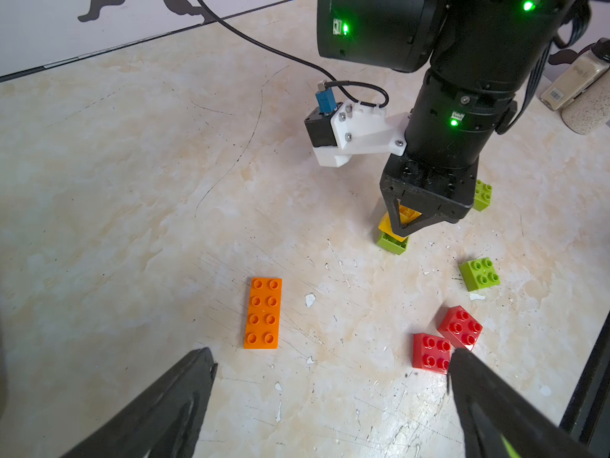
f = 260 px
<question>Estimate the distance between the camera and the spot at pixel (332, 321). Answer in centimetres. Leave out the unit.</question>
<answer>27.6</answer>
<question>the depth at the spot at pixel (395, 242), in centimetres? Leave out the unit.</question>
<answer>30.0</answer>
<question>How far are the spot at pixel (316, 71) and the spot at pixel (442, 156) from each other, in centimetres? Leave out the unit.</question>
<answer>32.9</answer>
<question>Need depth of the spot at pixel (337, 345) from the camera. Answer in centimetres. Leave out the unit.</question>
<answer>26.7</answer>
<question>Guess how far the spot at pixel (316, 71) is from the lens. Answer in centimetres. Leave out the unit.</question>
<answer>42.2</answer>
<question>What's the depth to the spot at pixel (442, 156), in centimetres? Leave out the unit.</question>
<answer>17.2</answer>
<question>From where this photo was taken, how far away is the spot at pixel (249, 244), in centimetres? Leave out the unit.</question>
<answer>30.0</answer>
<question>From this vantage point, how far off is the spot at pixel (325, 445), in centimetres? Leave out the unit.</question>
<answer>23.6</answer>
